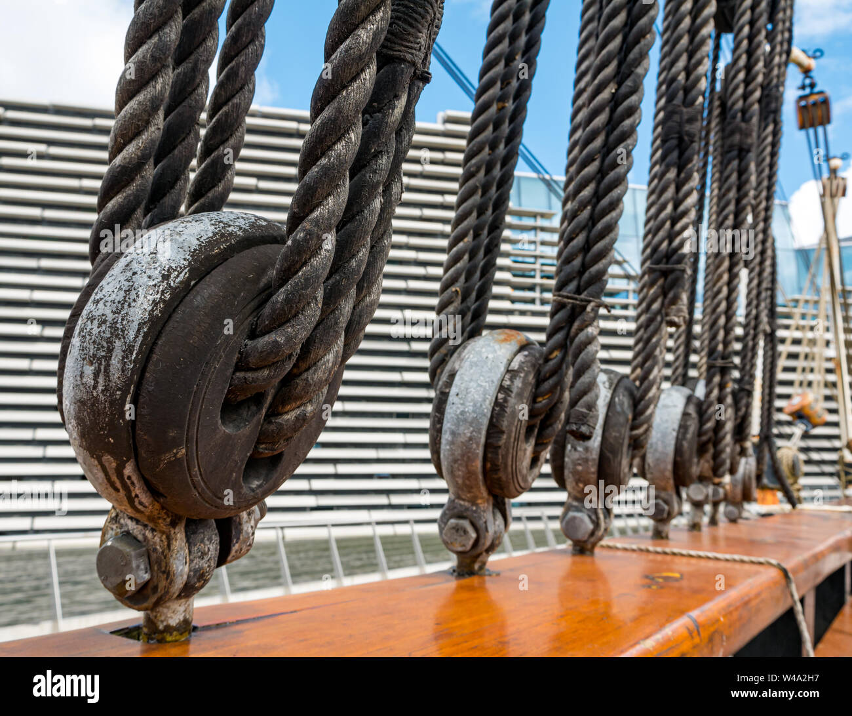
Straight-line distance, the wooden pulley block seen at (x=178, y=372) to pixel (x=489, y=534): 42.1 centimeters.
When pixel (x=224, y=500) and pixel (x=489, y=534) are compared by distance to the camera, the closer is pixel (x=224, y=500).
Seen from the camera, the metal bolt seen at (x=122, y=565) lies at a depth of 59.8 centimeters.
